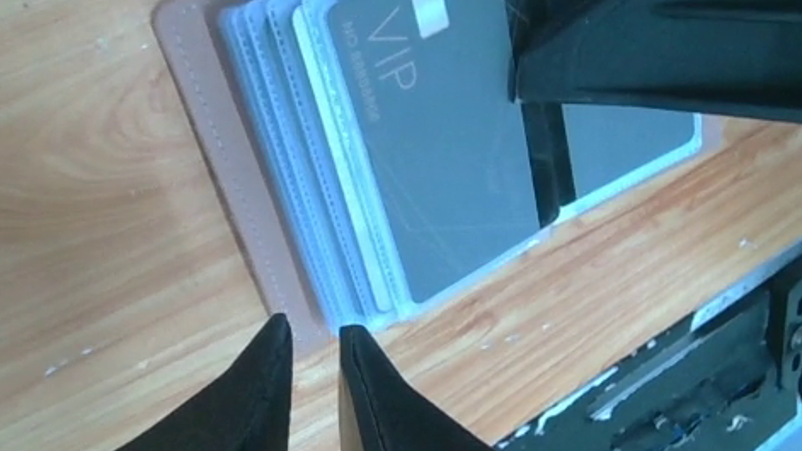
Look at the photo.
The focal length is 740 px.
Check the distance from my fingertips to the grey credit card marked VIP @ (423, 26). That's about 83 millimeters.
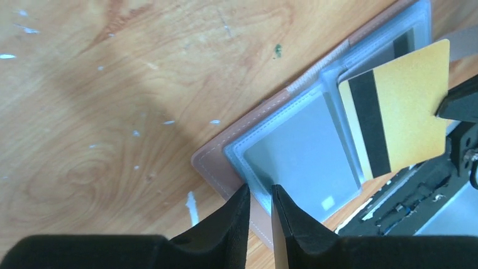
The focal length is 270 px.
Check the distance from my fingertips to the gold credit card @ (393, 96). That's about 89 millimeters.
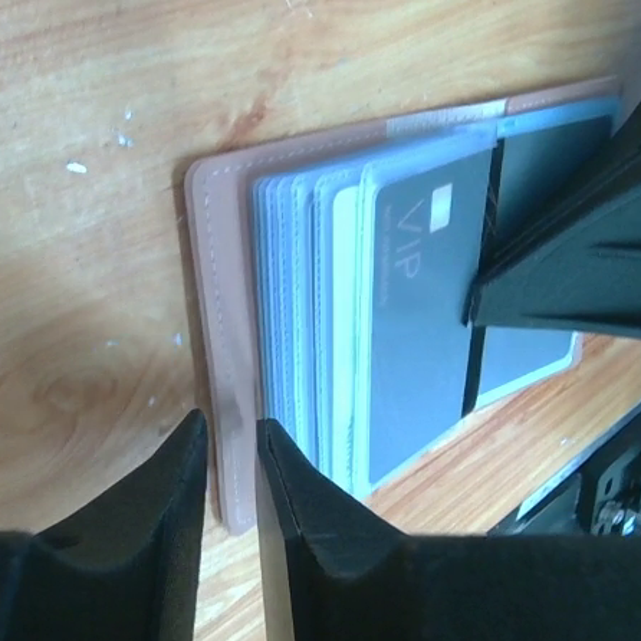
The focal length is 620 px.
Check the distance from my fingertips to the grey credit card marked VIP @ (427, 236). That's about 71 millimeters.
